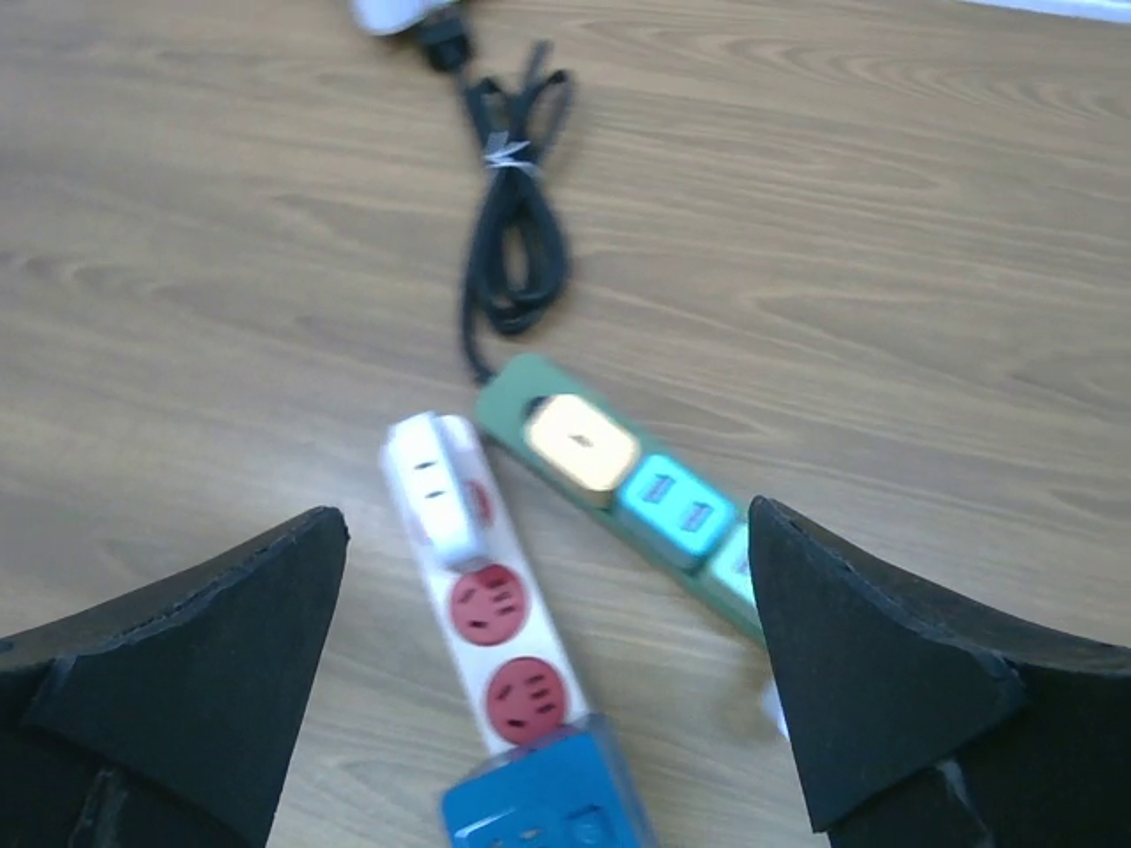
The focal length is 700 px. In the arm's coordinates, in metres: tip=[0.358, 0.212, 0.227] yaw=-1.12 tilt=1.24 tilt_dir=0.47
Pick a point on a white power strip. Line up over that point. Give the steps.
White power strip: pixel (523, 693)
Where the gripper would land: (596, 617)
Gap right in the image ≈ -0.030 m
Gap up in the image ≈ -0.034 m
Image right, in the arm's axes = (cos(yaw), sin(yaw)) = (cos(-1.12), sin(-1.12)) = (0.436, -0.900)
Image up, in the arm's axes = (-sin(yaw), cos(yaw)) = (0.900, 0.436)
Move = gap right · image right + gap up · image up = -0.030 · (0.436, -0.900) + (-0.034) · (0.900, 0.436) = (-0.044, 0.012) m
Target = tip + move = (0.358, 0.212) + (-0.044, 0.012) = (0.314, 0.224) m
Length of the move = √((-0.044)² + 0.012²) = 0.046 m
Lined up before the move (within 0.02 m)? 0.046 ≥ 0.02, so no
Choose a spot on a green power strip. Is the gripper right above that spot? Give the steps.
Green power strip: pixel (713, 573)
Where the gripper would land: (596, 617)
Gap right in the image ≈ 0.050 m
Gap up in the image ≈ 0.008 m
Image right, in the arm's axes = (cos(yaw), sin(yaw)) = (cos(-1.12), sin(-1.12)) = (0.436, -0.900)
Image up, in the arm's axes = (-sin(yaw), cos(yaw)) = (0.900, 0.436)
Move = gap right · image right + gap up · image up = 0.050 · (0.436, -0.900) + 0.008 · (0.900, 0.436) = (0.029, -0.042) m
Target = tip + move = (0.358, 0.212) + (0.029, -0.042) = (0.387, 0.170) m
Length of the move = √(0.029² + (-0.042)²) = 0.051 m
Lined up (within 0.02 m)? 0.051 ≥ 0.02, so no
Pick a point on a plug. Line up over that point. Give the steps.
Plug: pixel (591, 451)
Where the gripper would land: (596, 617)
Gap right in the image ≈ 0.004 m
Gap up in the image ≈ 0.057 m
Image right, in the arm's axes = (cos(yaw), sin(yaw)) = (cos(-1.12), sin(-1.12)) = (0.436, -0.900)
Image up, in the arm's axes = (-sin(yaw), cos(yaw)) = (0.900, 0.436)
Move = gap right · image right + gap up · image up = 0.004 · (0.436, -0.900) + 0.057 · (0.900, 0.436) = (0.053, 0.021) m
Target = tip + move = (0.358, 0.212) + (0.053, 0.021) = (0.411, 0.233) m
Length of the move = √(0.053² + 0.021²) = 0.057 m
Lined up before the move (within 0.02 m)? 0.057 ≥ 0.02, so no
